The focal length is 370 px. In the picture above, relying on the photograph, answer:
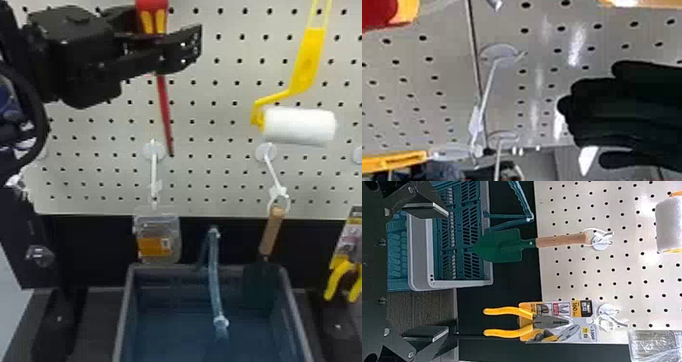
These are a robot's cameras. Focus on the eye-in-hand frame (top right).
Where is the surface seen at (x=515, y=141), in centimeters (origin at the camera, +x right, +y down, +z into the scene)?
(-1.0, 6.5, 48.4)

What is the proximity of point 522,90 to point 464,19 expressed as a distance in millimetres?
122

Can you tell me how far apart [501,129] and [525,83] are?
0.10m

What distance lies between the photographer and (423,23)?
0.27m

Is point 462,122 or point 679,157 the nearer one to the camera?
point 679,157

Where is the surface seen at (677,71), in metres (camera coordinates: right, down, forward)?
(0.100, -0.013, 0.250)

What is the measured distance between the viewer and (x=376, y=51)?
29.5cm

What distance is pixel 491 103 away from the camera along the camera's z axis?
0.40 meters

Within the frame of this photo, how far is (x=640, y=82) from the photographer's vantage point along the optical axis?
25.6 cm

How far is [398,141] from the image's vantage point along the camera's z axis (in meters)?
0.45

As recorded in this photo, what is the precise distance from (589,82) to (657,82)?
4.5 cm

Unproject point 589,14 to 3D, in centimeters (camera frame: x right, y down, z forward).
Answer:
(5.2, -6.0, 28.7)

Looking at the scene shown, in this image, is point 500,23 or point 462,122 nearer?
point 500,23

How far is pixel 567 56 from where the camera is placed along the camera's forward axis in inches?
13.12

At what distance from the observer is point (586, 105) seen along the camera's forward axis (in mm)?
270

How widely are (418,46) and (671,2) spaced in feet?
0.67

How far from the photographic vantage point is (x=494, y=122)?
43.2cm

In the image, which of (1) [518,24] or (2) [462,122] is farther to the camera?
(2) [462,122]

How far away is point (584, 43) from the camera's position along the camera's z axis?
31.9cm

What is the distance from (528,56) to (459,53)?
0.06 meters

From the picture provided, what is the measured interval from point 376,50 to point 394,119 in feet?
0.41
